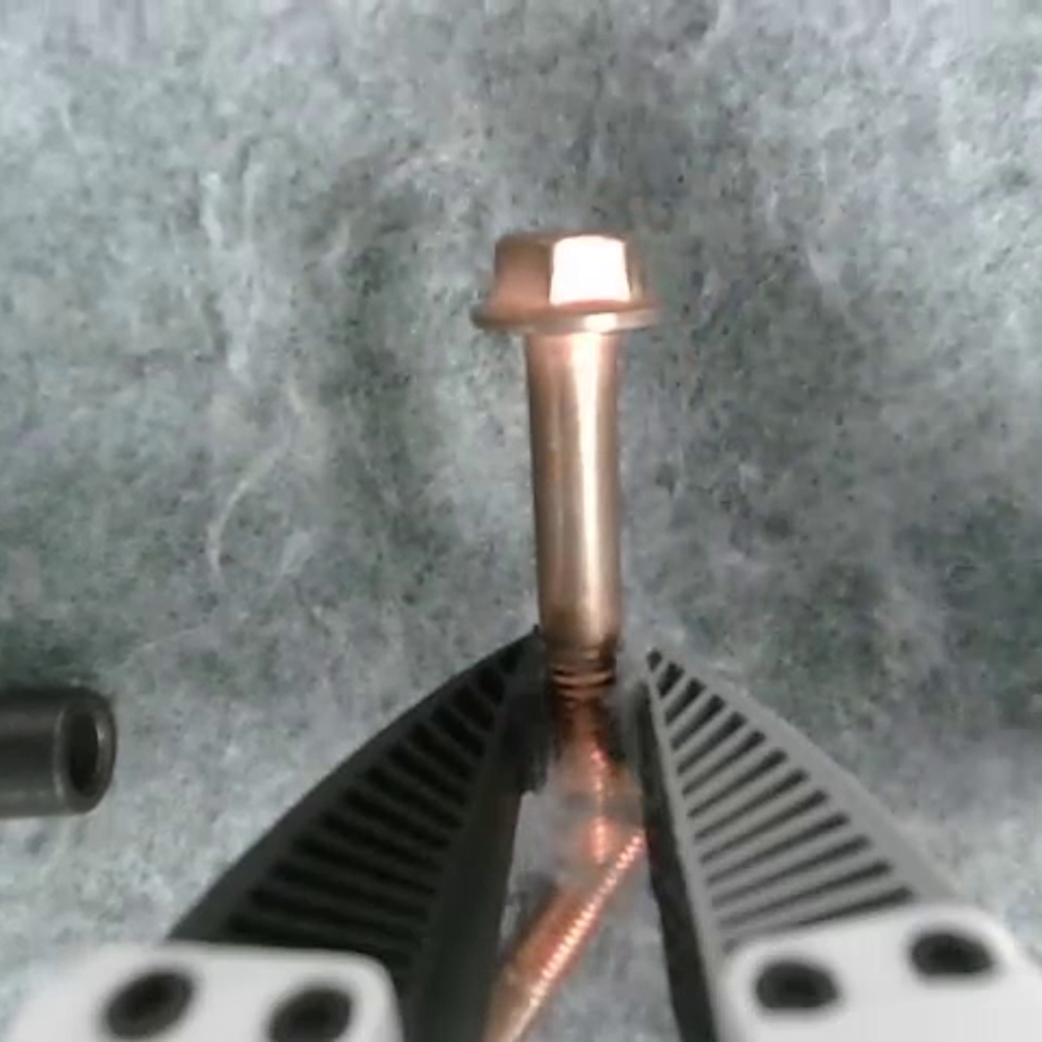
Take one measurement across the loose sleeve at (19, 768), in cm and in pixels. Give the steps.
Physical size ≈ 1.8 cm
Opposite edges: (16, 688), (21, 818)
Size in the image = √((21 - 16)² + (818 - 688)²) = 130 px
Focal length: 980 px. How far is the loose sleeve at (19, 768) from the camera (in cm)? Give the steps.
Distance from the camera = focal length · physical size / size in the image = 980 · 1.8 / 130 = 13.6 cm
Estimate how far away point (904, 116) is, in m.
0.146
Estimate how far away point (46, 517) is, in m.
0.144
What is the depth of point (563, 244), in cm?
9.9
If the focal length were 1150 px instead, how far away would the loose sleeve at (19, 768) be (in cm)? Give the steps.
Distance from the camera = focal length · physical size / size in the image = 1150 · 1.8 / 130 = 15.9 cm
